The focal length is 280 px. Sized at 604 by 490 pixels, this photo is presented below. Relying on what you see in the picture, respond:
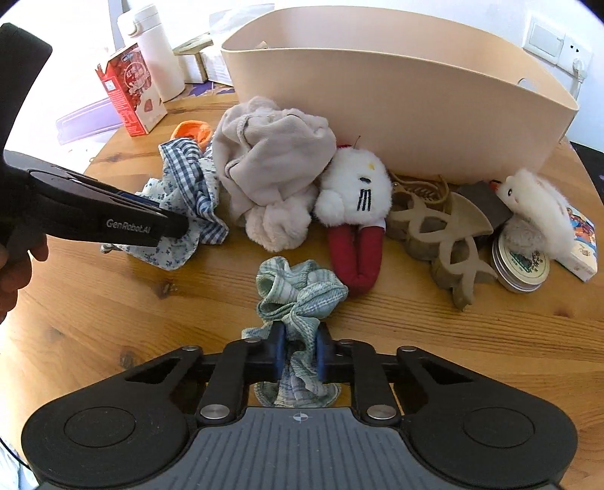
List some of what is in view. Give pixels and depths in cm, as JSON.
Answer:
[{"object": "fluffy clip", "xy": [535, 210], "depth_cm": 14.0}, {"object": "tin", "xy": [520, 264], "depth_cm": 15.4}, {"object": "green checked scrunchie", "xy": [299, 292], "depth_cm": 12.2}]

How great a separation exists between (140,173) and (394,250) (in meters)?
0.26

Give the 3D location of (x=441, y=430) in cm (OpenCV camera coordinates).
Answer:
(3.0, 3.6, 4.6)

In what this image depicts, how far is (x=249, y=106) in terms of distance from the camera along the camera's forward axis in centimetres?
15.5

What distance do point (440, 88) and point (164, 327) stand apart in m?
0.23

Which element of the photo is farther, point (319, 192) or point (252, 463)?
point (319, 192)

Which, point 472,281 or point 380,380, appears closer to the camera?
point 380,380

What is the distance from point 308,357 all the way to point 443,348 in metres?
0.10

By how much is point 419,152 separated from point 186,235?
0.17 metres

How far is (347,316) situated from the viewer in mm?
169

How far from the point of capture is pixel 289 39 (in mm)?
256

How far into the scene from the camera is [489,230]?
15.5 cm

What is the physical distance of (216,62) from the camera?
0.31 m

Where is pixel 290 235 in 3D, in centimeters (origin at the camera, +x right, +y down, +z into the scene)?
(-0.6, -1.5, 17.2)

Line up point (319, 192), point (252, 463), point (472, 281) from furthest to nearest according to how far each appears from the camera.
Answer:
1. point (319, 192)
2. point (472, 281)
3. point (252, 463)

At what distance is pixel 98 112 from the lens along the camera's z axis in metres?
0.41

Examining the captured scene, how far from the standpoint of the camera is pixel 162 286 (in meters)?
0.19

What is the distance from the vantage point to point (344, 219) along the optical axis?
16.8 centimetres
